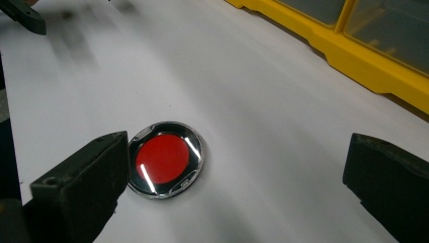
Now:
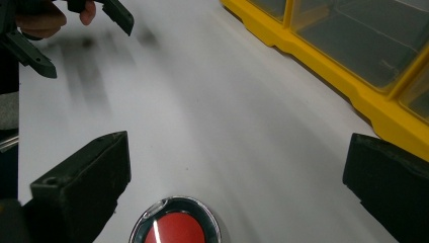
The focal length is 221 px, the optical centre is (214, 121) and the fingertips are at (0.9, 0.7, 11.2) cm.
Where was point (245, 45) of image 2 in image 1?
[217, 8]
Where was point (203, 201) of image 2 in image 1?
[188, 127]
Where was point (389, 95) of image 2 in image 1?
[335, 28]
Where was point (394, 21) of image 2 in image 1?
out of view
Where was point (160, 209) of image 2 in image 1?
[148, 133]
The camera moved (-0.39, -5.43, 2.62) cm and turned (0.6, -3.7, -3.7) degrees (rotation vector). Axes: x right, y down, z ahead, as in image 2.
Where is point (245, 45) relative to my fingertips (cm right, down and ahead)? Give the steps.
Same point in image 1: (217, 8)
Lens distortion: small
With the camera's turn undone = (217, 8) rotated by (-0.6, 3.7, 3.7) degrees = (238, 11)
Disparity in y = 11 - 45 = -34 px
Pixels from centre = 11 - 121 = -110 px
Depth = (focal length * move down - pixels from centre * move ahead) / disparity = (221 * (-5.43) - (-110) * 2.62) / (-34) = (-1200.03 - (-288.2)) / (-34) = -911.83 / (-34) = 26.8 cm
Right of the camera = (x - centre x) * depth / focal length = (245 - 214) * 26.8 / 221 = 3.8 cm
Down from the camera = (y - centre y) * depth / focal length = (45 - 121) * 26.8 / 221 = -9.2 cm
From the fingertips = (right, down, depth) - fingertips = (3.8, -9.2, 26.8) - (0.9, 0.7, 11.2) = (2.9, -9.9, 15.6) cm
Between the fingers? no
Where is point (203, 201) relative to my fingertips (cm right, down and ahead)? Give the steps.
Same point in image 1: (188, 127)
Lens distortion: small
With the camera's turn undone = (188, 127) rotated by (-0.6, 3.7, 3.7) degrees = (202, 128)
Disparity in y = 128 - 201 = -73 px
Pixels from centre = 128 - 121 = 7 px
Depth = (focal length * move down - pixels from centre * move ahead) / disparity = (221 * (-5.43) - 7 * 2.62) / (-73) = (-1200.03 - 18.34) / (-73) = -1218.37 / (-73) = 16.7 cm
Right of the camera = (x - centre x) * depth / focal length = (203 - 214) * 16.7 / 221 = -0.8 cm
Down from the camera = (y - centre y) * depth / focal length = (201 - 121) * 16.7 / 221 = 6.0 cm
From the fingertips = (right, down, depth) - fingertips = (-0.8, 6.0, 16.7) - (0.9, 0.7, 11.2) = (-1.7, 5.3, 5.5) cm
Between the fingers? no
